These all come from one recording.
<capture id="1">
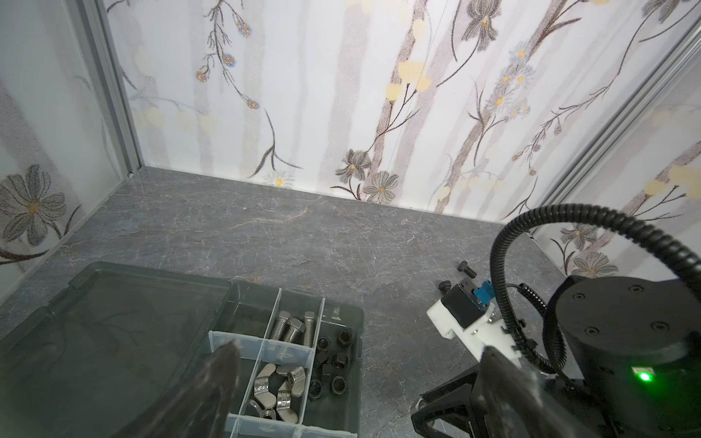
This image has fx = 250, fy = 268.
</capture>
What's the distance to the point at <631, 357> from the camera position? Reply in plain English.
Around 12.0 cm.
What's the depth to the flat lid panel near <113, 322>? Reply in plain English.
Close to 31.6 cm.
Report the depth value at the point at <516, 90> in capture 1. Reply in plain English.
Looks like 62.2 cm.
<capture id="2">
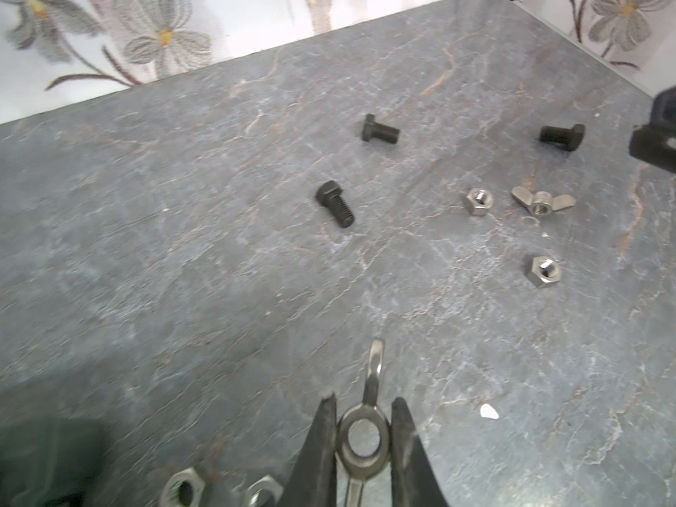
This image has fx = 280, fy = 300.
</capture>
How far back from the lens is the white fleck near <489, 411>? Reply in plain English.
About 19.7 cm from the camera.
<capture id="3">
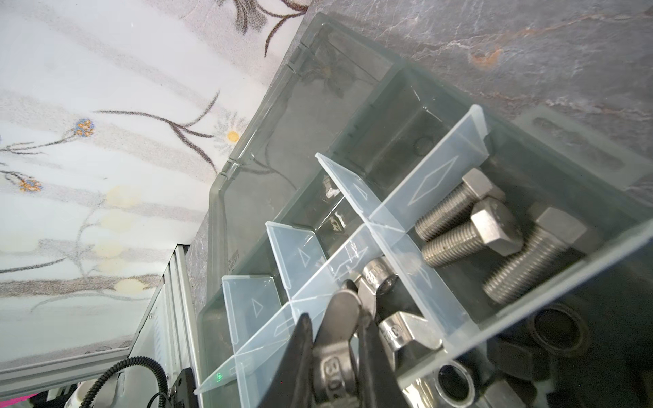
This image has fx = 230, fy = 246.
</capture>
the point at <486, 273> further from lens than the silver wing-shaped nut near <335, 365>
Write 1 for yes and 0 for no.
1
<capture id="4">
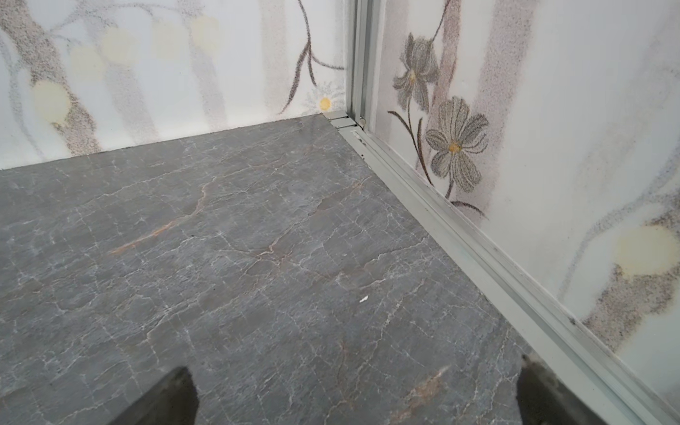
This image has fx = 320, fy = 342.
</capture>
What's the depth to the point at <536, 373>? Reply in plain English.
The point at <536, 373> sits about 8.7 cm away.
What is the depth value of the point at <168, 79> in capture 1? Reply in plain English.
The point at <168, 79> in capture 1 sits about 48.3 cm away.
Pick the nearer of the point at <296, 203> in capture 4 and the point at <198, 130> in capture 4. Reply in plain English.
The point at <296, 203> in capture 4, I think.
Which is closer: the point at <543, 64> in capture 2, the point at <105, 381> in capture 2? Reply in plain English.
The point at <105, 381> in capture 2 is closest.
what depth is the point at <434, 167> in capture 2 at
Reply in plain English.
29.7 cm.
